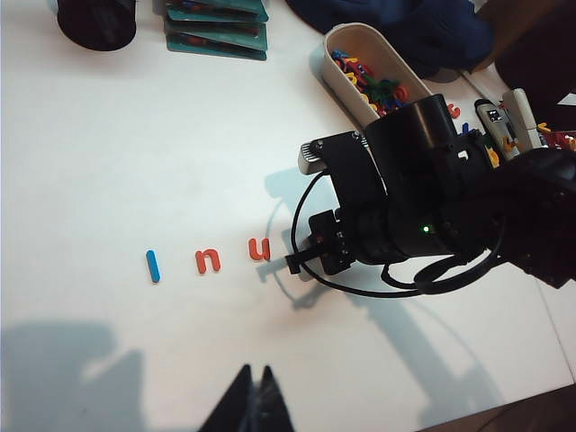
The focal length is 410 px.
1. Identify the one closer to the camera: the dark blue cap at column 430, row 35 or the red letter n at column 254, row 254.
The red letter n
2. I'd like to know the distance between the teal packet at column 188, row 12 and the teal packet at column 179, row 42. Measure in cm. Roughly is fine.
About 4 cm
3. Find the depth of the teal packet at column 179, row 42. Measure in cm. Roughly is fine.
About 52 cm
